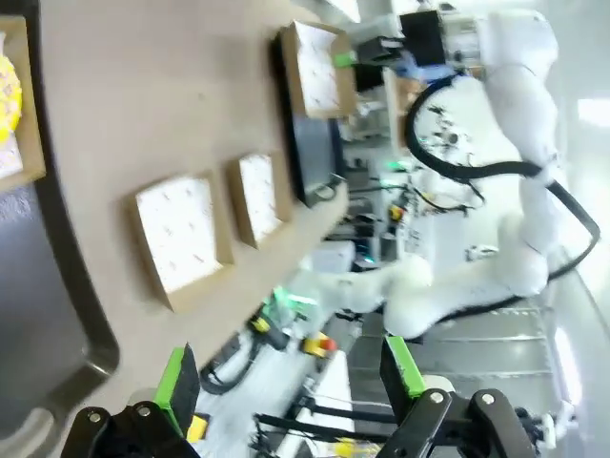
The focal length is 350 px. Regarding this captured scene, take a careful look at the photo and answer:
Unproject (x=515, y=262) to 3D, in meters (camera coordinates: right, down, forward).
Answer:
(0.478, 0.060, 0.662)

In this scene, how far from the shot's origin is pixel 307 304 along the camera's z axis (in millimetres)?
968

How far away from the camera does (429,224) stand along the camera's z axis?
8.422ft

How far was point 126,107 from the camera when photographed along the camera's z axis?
0.341m

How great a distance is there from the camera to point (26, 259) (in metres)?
0.235

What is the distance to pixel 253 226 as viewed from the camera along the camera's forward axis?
52.5 cm

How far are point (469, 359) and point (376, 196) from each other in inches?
104.86

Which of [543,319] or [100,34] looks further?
[543,319]

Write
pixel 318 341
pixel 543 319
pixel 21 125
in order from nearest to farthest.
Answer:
pixel 21 125 → pixel 318 341 → pixel 543 319

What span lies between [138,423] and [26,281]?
0.247 m

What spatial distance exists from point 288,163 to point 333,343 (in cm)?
66.1

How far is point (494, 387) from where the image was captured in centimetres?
321.2

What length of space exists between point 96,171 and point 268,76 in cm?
42.9

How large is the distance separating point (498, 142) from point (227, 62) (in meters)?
4.319

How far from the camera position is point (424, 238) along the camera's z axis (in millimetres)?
2585

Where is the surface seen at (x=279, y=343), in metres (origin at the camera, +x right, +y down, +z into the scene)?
(-0.052, 0.287, 0.885)

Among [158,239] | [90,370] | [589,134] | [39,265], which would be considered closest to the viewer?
[39,265]

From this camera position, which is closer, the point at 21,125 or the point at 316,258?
the point at 21,125

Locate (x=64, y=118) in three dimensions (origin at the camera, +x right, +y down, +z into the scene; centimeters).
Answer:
(-22.9, -11.4, 26.9)

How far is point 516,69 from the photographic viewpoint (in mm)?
389

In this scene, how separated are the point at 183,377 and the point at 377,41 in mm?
483

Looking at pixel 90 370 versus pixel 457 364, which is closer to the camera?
pixel 90 370

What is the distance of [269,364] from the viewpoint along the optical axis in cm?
89.8
